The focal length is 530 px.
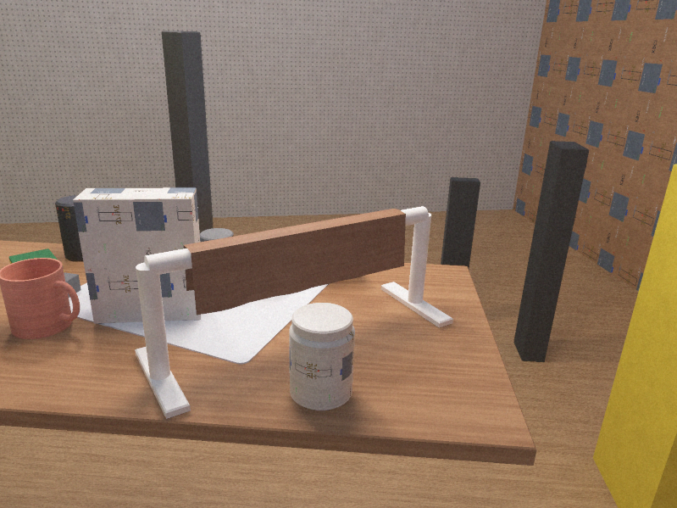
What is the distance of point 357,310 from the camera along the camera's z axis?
91.4 cm

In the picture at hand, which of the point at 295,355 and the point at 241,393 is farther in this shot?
the point at 241,393

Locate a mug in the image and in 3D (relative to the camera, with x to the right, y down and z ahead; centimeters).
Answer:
(37,298), at (-44.2, 6.5, 77.8)

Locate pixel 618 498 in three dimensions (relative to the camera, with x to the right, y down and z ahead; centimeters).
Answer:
(89.2, 77.8, 168.9)

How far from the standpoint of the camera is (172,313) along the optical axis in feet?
2.800

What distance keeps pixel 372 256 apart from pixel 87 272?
1.432 ft

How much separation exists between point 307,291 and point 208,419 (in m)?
0.365

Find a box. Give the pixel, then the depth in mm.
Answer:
(124, 245), 801 mm

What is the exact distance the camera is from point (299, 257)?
74.4 centimetres

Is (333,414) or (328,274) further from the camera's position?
(328,274)

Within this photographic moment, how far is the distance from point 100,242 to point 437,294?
0.579 metres

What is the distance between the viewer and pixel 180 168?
2095 mm

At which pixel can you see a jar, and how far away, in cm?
(321, 356), 63.1 cm

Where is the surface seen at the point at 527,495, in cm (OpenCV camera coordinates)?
(61.6, 78.7, 172.6)

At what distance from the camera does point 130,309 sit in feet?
2.763

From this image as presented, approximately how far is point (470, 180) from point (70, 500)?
2002mm

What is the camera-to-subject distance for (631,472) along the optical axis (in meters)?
1.615

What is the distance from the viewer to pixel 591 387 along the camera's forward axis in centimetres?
227.3

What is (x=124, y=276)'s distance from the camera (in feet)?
2.689

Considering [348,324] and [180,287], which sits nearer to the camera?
[348,324]
